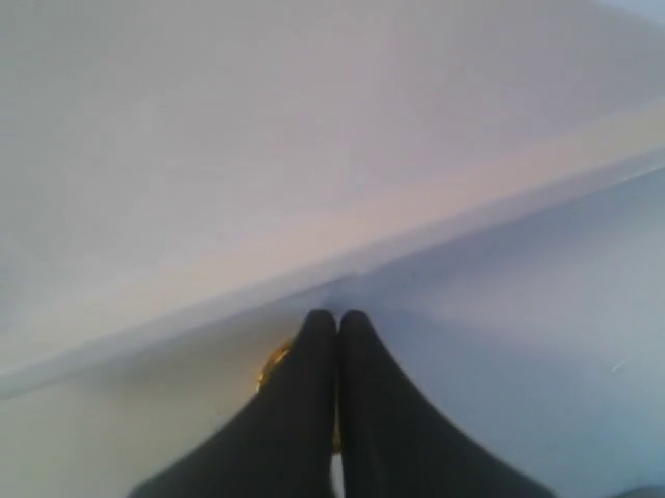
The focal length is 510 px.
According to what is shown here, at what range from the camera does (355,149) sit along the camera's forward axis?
11.2 cm

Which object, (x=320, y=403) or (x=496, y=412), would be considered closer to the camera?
(x=320, y=403)

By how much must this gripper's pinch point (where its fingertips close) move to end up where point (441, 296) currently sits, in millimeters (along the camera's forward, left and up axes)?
(3, -25, 17)

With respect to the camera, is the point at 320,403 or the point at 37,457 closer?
the point at 320,403

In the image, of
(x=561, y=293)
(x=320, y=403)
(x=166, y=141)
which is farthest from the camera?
(x=561, y=293)

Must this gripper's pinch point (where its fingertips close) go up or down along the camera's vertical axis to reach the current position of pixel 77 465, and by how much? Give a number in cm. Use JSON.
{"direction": "down", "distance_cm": 2.1}

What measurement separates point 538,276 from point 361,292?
0.04 meters

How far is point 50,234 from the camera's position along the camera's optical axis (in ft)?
0.35

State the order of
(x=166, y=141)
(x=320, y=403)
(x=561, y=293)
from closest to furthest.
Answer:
(x=320, y=403)
(x=166, y=141)
(x=561, y=293)

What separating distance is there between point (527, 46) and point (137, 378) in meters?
0.11

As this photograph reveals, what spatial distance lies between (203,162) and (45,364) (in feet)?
0.19

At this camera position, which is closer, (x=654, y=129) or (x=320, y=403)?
(x=320, y=403)

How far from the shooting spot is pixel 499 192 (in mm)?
120

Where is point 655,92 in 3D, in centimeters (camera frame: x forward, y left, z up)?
(11.9, -7.5, 3.1)

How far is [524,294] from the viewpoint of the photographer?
12.6cm

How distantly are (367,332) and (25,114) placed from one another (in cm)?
8.0

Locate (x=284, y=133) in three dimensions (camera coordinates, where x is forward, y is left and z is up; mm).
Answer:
(109, 10, 20)

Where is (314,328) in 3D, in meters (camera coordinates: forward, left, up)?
(0.104, 0.003, -0.021)

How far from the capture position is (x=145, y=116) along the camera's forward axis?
10.4 centimetres

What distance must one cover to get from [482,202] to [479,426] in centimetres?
5.8

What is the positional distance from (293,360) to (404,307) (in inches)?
1.54

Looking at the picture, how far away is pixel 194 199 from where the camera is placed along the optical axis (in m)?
0.11

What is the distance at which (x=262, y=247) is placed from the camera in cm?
11.5

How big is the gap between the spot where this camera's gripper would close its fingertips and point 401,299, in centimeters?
2.2

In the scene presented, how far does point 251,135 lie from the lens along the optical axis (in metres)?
0.11

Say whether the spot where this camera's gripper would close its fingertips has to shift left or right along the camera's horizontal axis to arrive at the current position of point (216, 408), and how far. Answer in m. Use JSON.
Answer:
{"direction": "left", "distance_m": 0.028}

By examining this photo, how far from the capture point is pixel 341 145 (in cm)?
11.2
